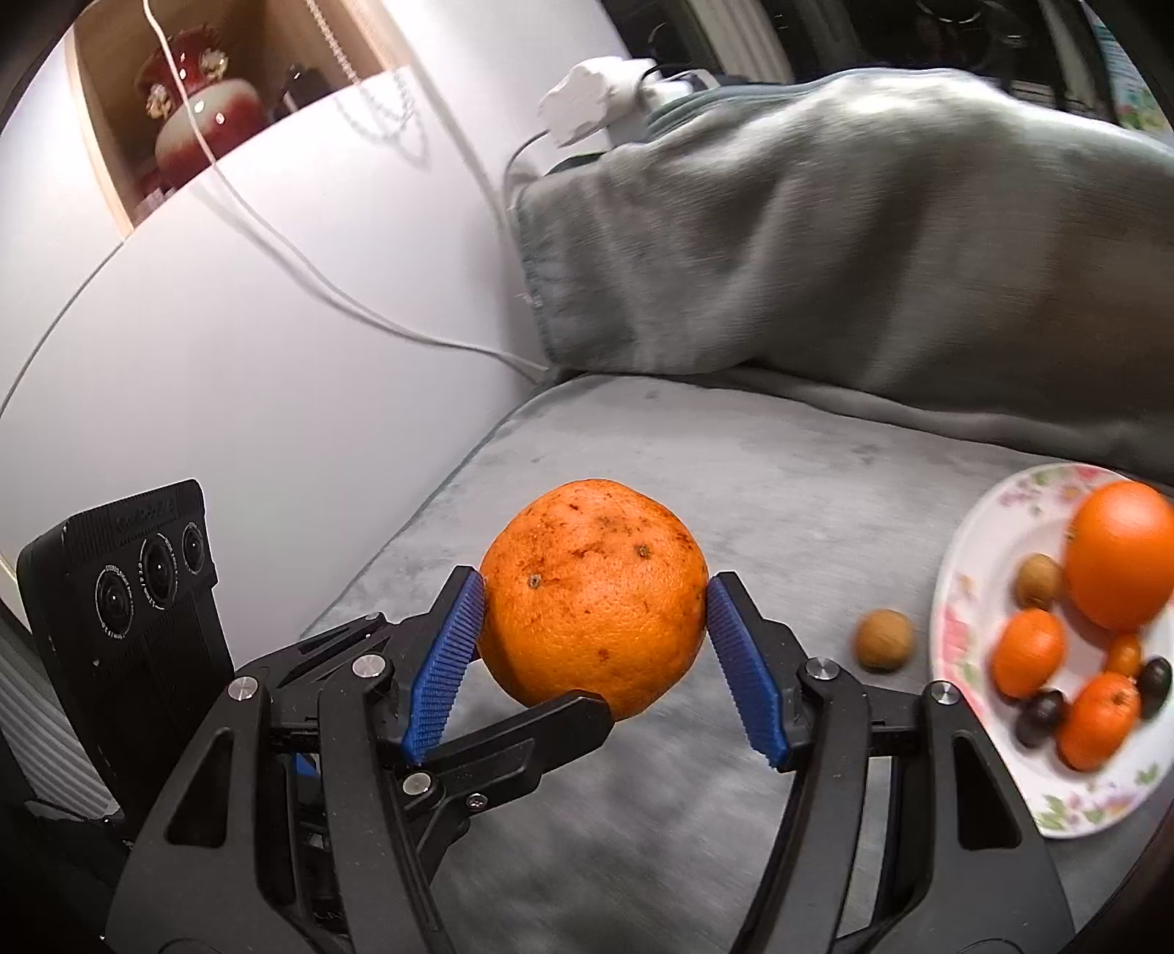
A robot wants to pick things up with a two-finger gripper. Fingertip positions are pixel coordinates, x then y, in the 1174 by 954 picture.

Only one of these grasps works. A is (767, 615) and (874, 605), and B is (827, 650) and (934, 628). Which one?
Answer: B

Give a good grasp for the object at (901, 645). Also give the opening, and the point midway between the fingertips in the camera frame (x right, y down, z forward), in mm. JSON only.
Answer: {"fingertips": [[834, 632], [931, 658]], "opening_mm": 51, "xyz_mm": [131, 82, 160]}

